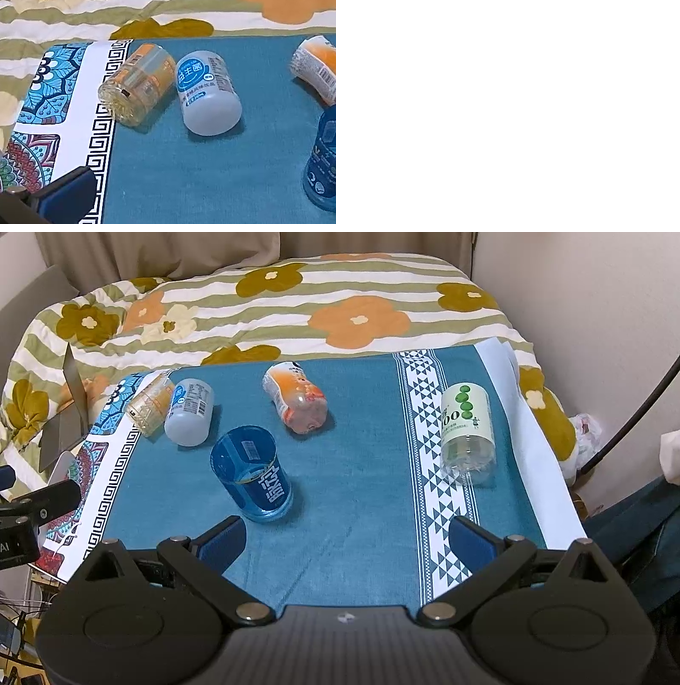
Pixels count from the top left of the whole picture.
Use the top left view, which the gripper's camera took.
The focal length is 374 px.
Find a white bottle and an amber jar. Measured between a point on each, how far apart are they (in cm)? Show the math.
White bottle: at (205, 92), depth ≈ 36.6 cm
Amber jar: at (135, 84), depth ≈ 38.2 cm
Offset across the image ≈ 7.3 cm
Depth offset = 38.2 − 36.6 = 1.6 cm
Straight-line distance = √(offset across the image² + depth offset²) = √(7.3² + 1.6²) = 7.5 cm
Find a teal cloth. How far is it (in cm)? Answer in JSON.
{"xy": [223, 188], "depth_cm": 35.7}
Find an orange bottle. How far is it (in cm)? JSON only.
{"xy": [330, 74], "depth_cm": 39.2}
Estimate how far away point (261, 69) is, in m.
0.472
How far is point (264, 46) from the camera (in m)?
0.506
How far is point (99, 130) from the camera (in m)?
0.408
